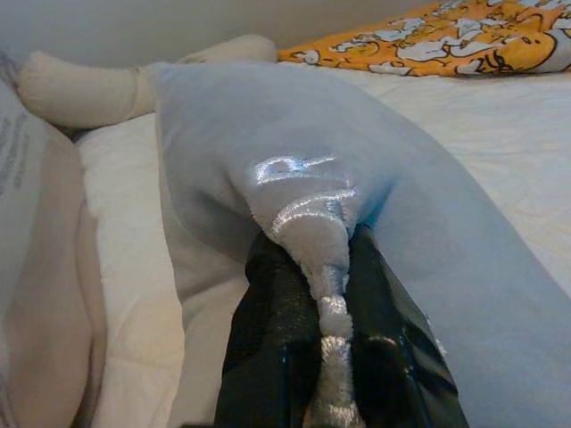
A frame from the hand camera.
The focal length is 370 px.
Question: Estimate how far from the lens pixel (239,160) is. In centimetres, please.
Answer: Close to 9.7 cm.

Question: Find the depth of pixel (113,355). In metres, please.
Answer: Depth: 0.336 m.

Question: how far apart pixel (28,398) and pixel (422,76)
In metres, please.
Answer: Around 0.862 m.

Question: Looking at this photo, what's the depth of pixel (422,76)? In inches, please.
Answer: Somewhere near 32.3 in.

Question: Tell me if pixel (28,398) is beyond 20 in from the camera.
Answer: No

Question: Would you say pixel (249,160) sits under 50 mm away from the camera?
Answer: No

